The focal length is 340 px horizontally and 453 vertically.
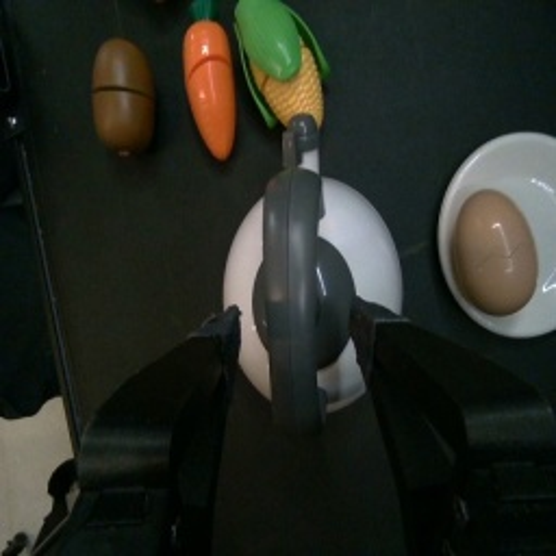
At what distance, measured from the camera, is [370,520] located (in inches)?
8.82

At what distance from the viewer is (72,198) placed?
245mm

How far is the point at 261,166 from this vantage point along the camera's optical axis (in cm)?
22.6

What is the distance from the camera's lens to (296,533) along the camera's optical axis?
0.231 m

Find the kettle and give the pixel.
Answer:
(309,281)

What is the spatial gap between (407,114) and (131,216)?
19.4cm

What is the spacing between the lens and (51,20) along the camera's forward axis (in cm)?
24.9

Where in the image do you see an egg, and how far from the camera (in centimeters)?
[504,237], 17.8 centimeters

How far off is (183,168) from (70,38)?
11.6cm

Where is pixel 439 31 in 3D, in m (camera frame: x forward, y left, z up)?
(0.220, -0.104, 0.120)

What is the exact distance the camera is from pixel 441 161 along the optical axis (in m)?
0.219

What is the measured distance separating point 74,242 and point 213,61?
14.0 centimetres

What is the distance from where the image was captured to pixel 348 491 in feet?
0.741

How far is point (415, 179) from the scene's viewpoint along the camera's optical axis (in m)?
0.221

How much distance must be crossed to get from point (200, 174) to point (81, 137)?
3.70 inches

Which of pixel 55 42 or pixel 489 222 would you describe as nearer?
pixel 489 222

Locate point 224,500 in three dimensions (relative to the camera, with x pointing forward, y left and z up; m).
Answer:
(0.238, 0.039, -0.118)

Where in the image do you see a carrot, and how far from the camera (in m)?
[213, 98], 0.203 m
